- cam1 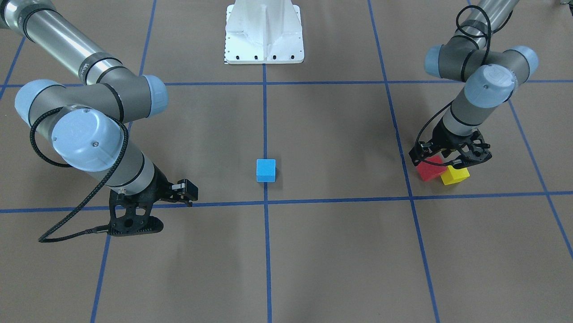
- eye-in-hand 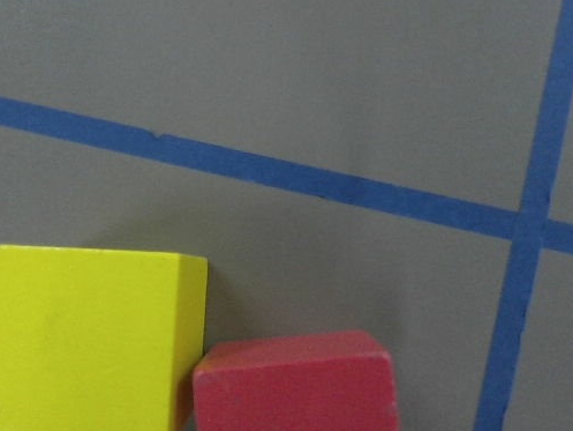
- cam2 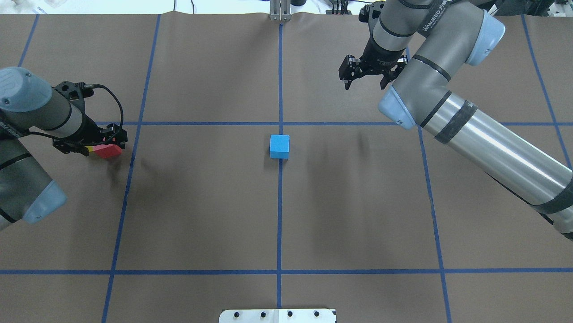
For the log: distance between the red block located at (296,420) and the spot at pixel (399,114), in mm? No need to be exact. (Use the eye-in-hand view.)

105 millimetres

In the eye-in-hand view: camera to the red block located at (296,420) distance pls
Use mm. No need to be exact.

129 millimetres

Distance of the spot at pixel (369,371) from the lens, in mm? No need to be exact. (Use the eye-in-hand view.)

130 millimetres

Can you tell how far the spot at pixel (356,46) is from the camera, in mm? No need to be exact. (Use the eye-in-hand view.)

184 millimetres

